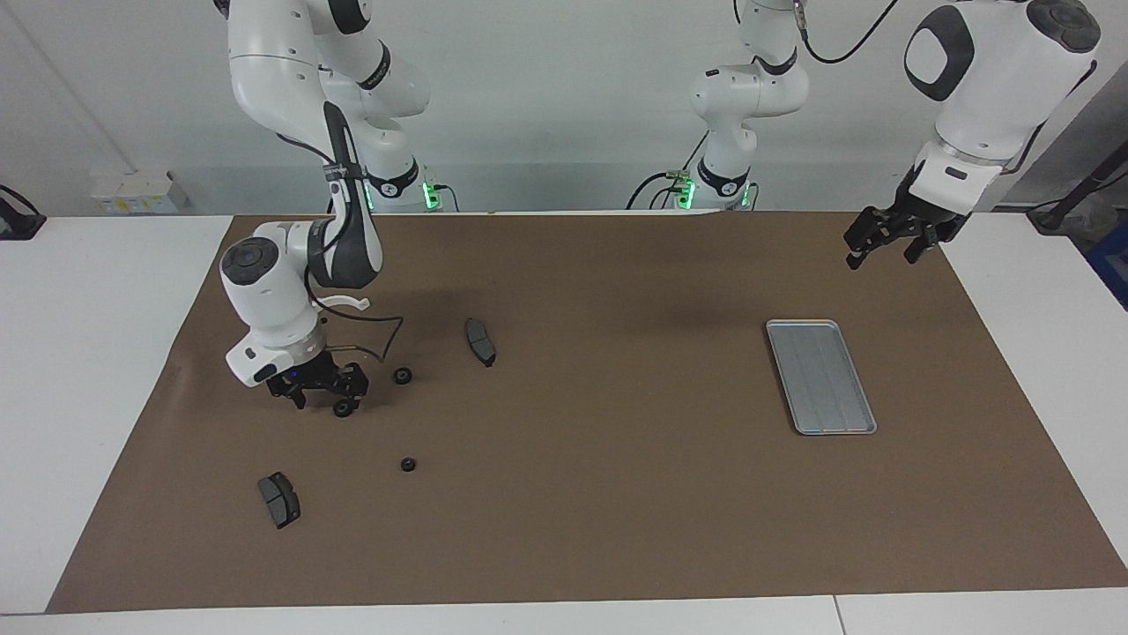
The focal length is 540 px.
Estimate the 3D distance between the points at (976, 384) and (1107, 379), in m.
0.26
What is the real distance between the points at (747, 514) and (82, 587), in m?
0.99
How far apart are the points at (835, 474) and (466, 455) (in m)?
0.61
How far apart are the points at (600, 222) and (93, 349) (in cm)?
102.5
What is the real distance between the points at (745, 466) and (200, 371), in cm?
97.9
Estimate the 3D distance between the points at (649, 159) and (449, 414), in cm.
131.2
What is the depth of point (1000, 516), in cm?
86.8
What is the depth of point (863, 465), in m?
0.91
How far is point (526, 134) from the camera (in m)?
1.81
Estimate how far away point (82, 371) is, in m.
0.98
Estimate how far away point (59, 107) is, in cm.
161.6
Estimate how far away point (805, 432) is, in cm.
93.3
